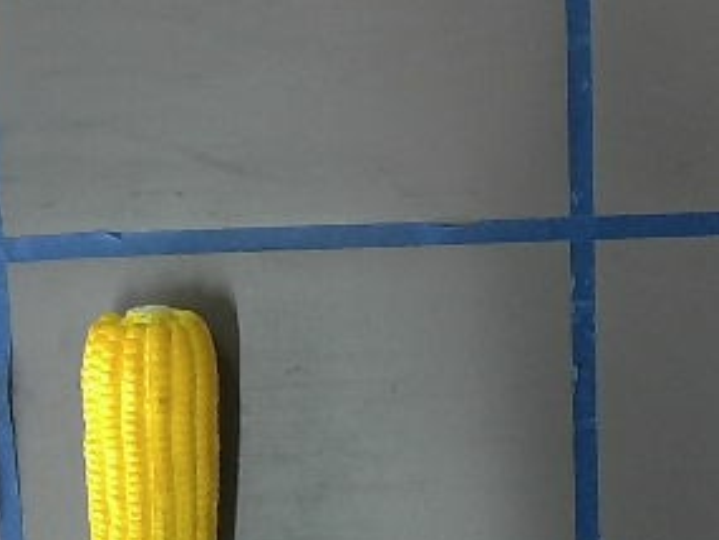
> Distance from the spot at pixel [432, 213] to the corn at [155, 478]? Measure in centimeters.
14.7 cm
> depth of the corn at [155, 478]
Measure in centimeters.
44.6 cm
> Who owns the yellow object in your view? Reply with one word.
Unknown
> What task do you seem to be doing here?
It isn't certain, but you may be about to pick up the corn.
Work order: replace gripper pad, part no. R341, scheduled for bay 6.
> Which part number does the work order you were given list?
R341
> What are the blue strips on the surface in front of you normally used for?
Marking or sticking things
> Find the distance between the spot at pixel [6, 180] and the camera. Measure in centimeters.
47.7 cm
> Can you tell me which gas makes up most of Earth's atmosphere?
Nitrogen
